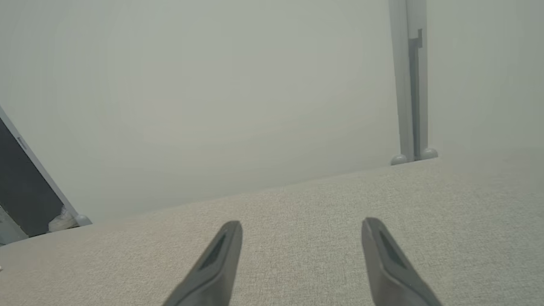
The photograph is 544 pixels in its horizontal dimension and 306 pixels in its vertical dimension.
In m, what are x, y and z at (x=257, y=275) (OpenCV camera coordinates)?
(-0.015, 0.121, 0.282)

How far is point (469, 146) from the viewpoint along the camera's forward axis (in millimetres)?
691

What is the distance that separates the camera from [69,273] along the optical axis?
1.253ft

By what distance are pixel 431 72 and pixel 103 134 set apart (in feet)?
2.536

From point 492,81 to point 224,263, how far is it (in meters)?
0.769

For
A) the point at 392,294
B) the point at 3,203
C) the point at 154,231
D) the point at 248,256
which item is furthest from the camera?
the point at 3,203

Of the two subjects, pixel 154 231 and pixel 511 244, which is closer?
pixel 511 244

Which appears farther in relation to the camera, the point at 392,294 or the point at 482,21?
the point at 482,21

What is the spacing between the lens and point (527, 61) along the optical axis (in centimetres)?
61.5

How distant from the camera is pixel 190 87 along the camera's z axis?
710 mm

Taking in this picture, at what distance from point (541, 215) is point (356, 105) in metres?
0.466

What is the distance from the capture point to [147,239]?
1.350 ft

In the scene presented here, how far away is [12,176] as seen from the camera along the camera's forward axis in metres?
1.241

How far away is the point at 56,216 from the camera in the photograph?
4.427ft

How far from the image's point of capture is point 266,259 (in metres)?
0.302

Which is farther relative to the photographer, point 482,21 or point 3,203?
point 3,203

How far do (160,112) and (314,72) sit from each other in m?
0.364

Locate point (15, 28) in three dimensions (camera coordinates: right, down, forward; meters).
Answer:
(-0.536, -0.257, 0.694)

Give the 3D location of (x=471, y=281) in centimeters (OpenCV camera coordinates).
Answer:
(15.9, 10.1, 21.1)

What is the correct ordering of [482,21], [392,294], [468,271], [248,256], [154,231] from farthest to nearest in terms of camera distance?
[482,21]
[154,231]
[248,256]
[468,271]
[392,294]

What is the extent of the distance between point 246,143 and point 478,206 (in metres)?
0.537

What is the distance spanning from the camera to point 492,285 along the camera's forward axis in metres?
0.203

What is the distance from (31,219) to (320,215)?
141.1 cm
